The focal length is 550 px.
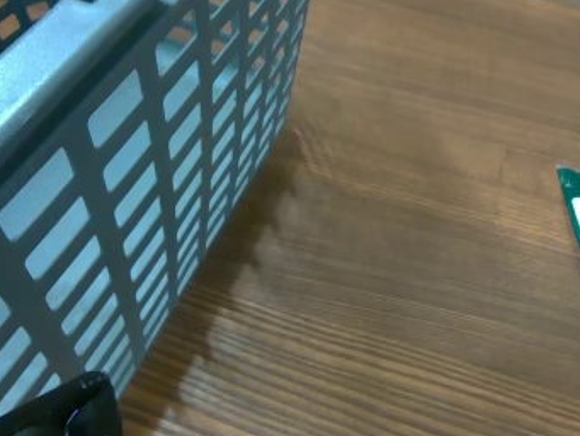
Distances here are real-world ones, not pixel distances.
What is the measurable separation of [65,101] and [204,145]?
0.405 ft

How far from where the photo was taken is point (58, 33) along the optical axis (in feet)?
0.481

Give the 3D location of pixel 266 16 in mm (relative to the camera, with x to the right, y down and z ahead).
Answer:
(-11, -102, 283)

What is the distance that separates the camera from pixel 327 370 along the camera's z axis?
1.232ft

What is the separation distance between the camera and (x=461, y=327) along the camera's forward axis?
39.4cm

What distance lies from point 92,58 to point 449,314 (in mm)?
322

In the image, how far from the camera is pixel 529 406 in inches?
14.25

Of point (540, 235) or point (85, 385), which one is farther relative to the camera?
point (540, 235)

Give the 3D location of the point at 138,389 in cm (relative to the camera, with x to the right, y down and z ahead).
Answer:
(-9.2, 10.7, 36.8)

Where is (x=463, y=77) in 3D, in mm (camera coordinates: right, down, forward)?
(181, -146, 552)

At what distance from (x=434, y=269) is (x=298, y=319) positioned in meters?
0.113

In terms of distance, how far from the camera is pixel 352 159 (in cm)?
48.1

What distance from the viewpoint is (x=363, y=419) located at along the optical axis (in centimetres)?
35.7

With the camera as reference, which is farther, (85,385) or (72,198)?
(72,198)

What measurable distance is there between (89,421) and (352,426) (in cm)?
28.8

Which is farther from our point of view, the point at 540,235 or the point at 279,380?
the point at 540,235

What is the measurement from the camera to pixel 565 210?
45.7cm

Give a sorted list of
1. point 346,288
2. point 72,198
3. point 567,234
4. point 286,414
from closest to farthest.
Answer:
point 72,198 → point 286,414 → point 346,288 → point 567,234

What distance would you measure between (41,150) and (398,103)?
0.417m

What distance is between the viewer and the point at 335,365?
37.8 centimetres

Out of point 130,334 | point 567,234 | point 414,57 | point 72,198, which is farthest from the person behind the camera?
point 414,57

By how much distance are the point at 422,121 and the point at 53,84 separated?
0.419 metres

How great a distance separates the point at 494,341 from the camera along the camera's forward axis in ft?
1.273
